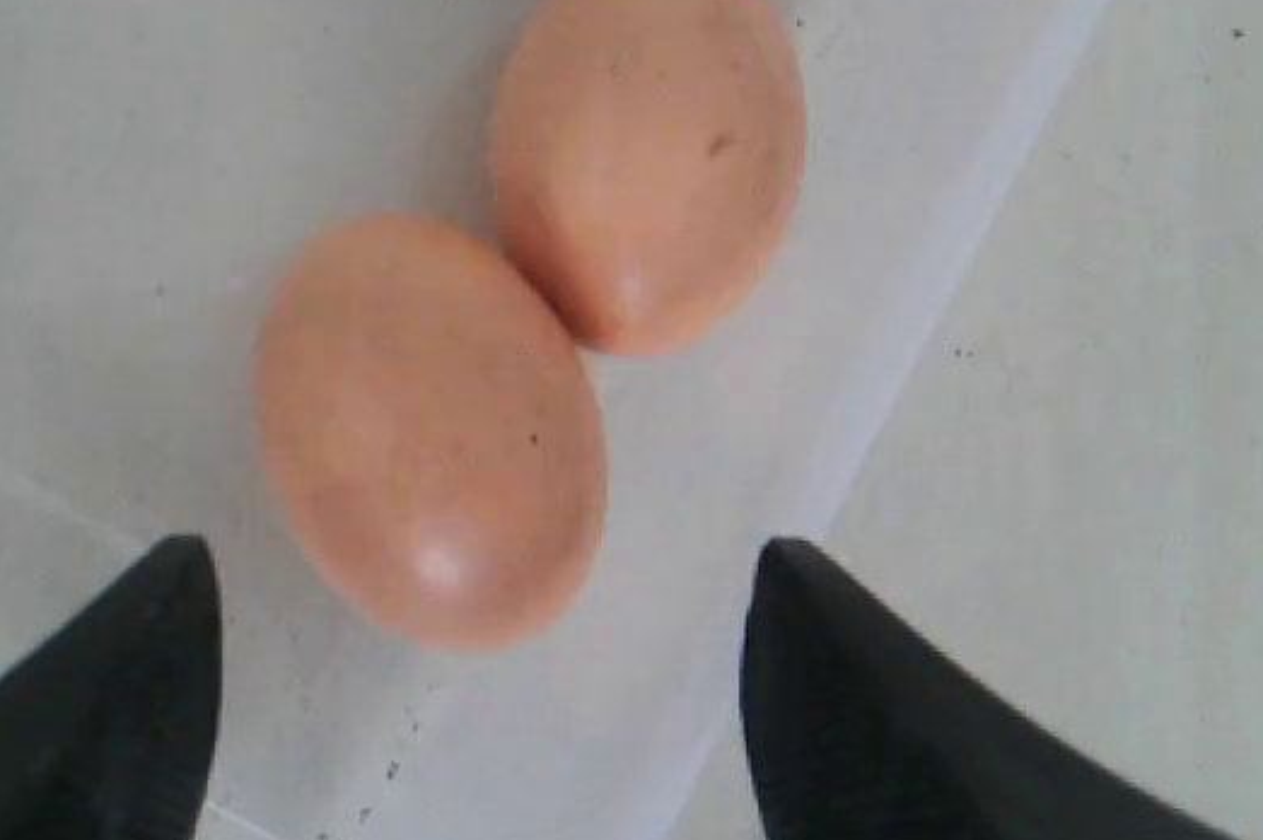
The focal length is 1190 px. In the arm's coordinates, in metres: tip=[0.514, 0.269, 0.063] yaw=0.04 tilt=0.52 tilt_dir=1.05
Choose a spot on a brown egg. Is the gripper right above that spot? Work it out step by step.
Brown egg: at (650, 131)
Going straight down, the gripper lands at: (448, 599)
Offset right in the image ≈ 0.024 m
Offset up in the image ≈ 0.055 m
Image right, in the arm's axes = (cos(yaw), sin(yaw)) = (cos(0.04), sin(0.04)) = (0.999, 0.040)
Image up, in the arm's axes = (-sin(yaw), cos(yaw)) = (-0.040, 0.999)
Move = offset right × image right + offset up × image up = 0.024 × (0.999, 0.040) + 0.055 × (-0.040, 0.999) = (0.022, 0.056) m
New position = tip + move = (0.514, 0.269) + (0.022, 0.056) = (0.536, 0.325) m
Distance to move = √(0.022² + 0.056²) = 0.060 m
Lined up (within 0.02 m)? 0.060 ≥ 0.02, so no
